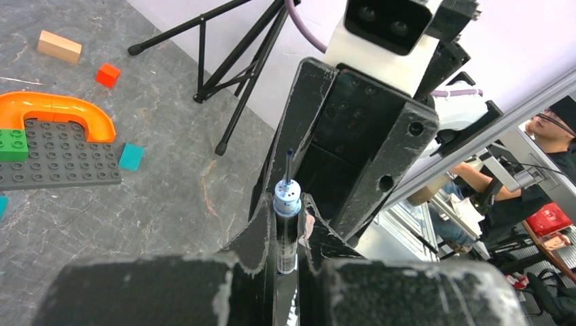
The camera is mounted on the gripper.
- Turn this picture through a half turn: is the orange arch then on the left or right of it?
- Right
- Compared with the spot now at the image centre, does the orange arch slip out of the picture earlier or later when the camera turns right?
- Earlier
